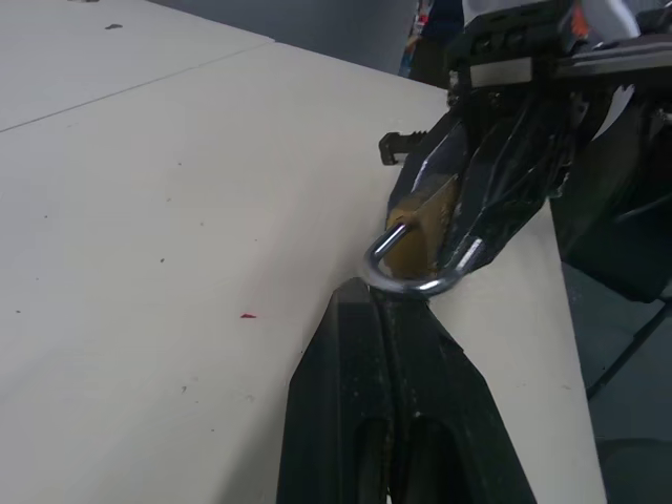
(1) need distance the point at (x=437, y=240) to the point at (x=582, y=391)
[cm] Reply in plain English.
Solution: I get 16.8 cm.
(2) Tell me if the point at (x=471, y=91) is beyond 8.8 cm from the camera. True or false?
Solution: true
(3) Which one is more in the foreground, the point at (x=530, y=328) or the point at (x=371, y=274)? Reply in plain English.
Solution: Closer: the point at (x=371, y=274)
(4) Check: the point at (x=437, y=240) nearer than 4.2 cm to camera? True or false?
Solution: false
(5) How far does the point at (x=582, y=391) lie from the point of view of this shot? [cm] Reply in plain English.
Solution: Roughly 20.7 cm.
